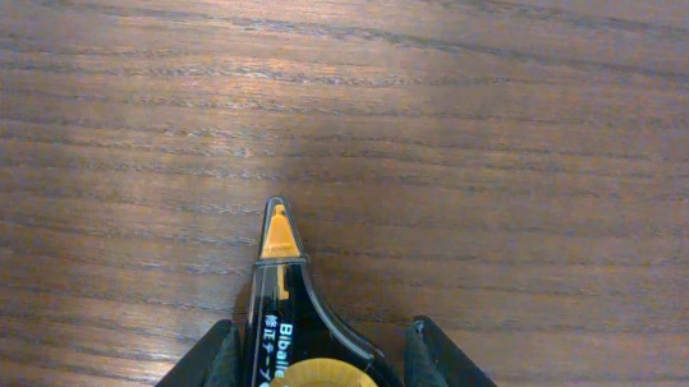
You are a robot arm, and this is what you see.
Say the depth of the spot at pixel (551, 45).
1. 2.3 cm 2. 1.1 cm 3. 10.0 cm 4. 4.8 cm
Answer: 3
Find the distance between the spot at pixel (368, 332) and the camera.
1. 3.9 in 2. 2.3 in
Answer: 1
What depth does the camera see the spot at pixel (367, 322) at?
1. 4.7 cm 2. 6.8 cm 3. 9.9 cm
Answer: 3
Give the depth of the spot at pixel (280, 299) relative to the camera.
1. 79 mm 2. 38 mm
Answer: 1
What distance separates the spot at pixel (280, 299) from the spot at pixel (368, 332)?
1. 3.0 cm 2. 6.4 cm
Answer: 1
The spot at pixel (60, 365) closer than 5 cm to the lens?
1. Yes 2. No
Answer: 2
